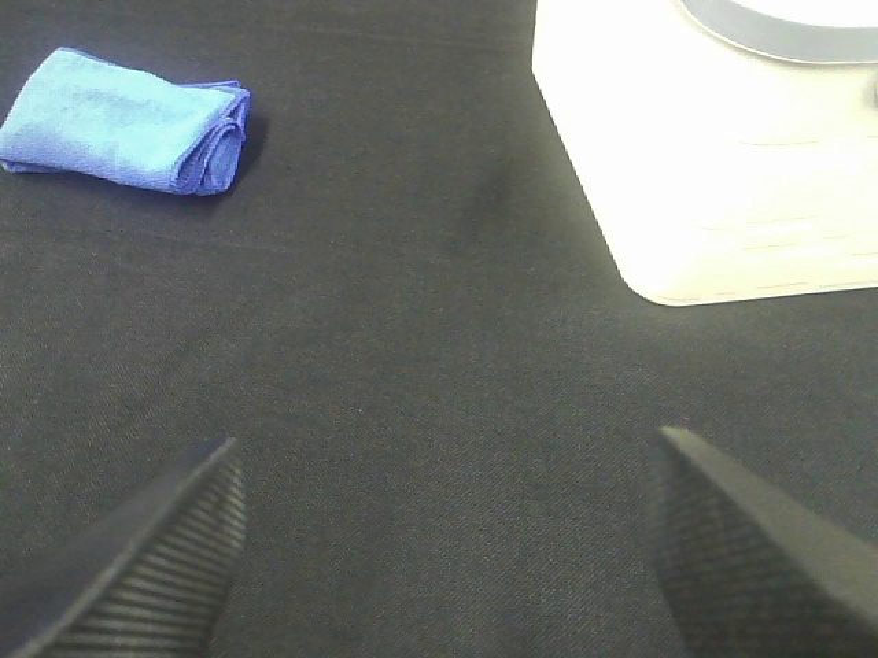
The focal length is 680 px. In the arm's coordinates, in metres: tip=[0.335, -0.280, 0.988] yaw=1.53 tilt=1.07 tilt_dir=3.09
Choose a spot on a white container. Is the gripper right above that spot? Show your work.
White container: at (714, 150)
Spot straight below the gripper: below the picture
Error right in the picture ~ 0.143 m
Error up in the picture ~ 0.227 m
Picture right, in the arm's axes = (cos(yaw), sin(yaw)) = (cos(1.53), sin(1.53)) = (0.041, 0.999)
Picture up, in the arm's axes = (-sin(yaw), cos(yaw)) = (-0.999, 0.041)
Move = error right * picture right + error up * picture up = 0.143 * (0.041, 0.999) + 0.227 * (-0.999, 0.041) = (-0.221, 0.152) m
Target = tip + move = (0.335, -0.280) + (-0.221, 0.152) = (0.114, -0.128) m
Length of the move = sqrt((-0.221)**2 + 0.152**2) = 0.268 m
Lined up (within 0.02 m)? 0.268 >= 0.02, so no
